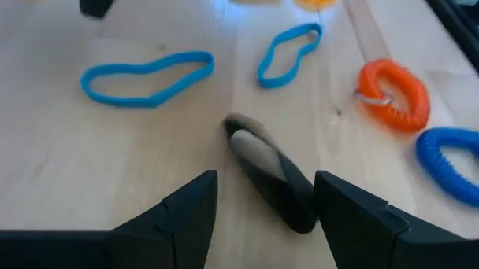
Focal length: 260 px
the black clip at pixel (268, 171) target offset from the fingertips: right 1 millimeter, up 6 millimeters, back 2 millimeters
